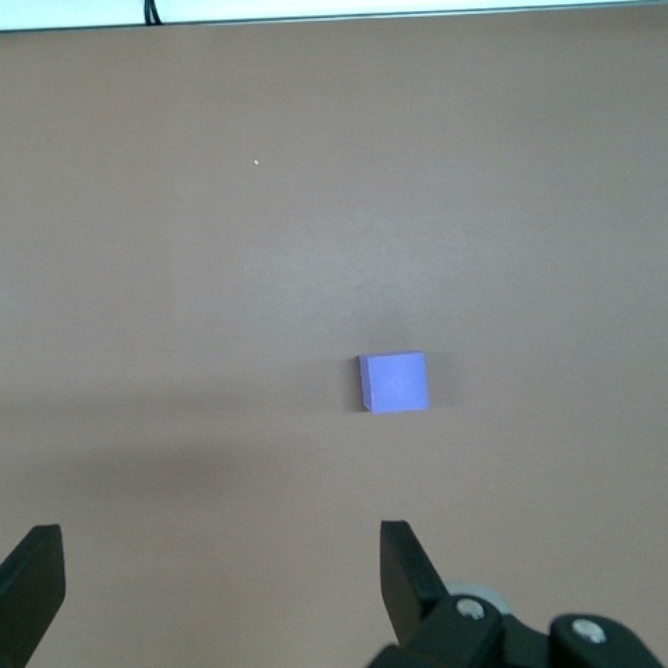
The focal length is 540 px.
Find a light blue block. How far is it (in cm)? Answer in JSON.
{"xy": [391, 376], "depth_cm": 57.0}
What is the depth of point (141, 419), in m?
0.63
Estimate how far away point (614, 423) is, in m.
0.62
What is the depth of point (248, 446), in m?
0.63
